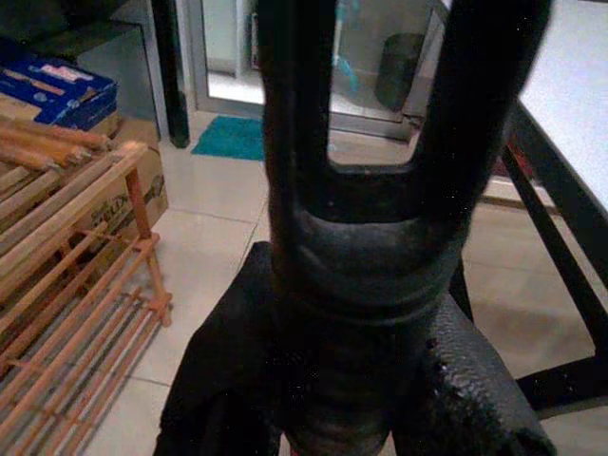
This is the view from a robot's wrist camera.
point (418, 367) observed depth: 0.061 metres
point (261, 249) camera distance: 0.077 metres
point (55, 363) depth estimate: 0.556 metres
